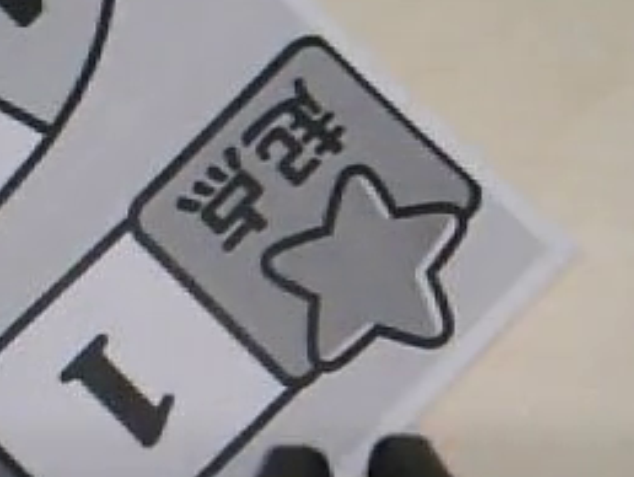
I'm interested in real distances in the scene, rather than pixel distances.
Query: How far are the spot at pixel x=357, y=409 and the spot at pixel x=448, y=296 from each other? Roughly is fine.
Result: 0.03 m
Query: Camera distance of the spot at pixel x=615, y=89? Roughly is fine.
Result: 0.24 m
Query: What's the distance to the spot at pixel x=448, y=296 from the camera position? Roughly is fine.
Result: 0.23 m
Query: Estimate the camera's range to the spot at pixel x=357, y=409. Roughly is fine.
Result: 0.23 m
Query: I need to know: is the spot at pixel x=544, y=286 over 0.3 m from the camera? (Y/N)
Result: N
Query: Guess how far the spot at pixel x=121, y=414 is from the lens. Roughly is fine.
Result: 0.23 m
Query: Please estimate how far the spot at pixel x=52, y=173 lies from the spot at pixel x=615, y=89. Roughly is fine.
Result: 0.11 m
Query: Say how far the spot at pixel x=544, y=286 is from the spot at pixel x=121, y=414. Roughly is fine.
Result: 0.08 m
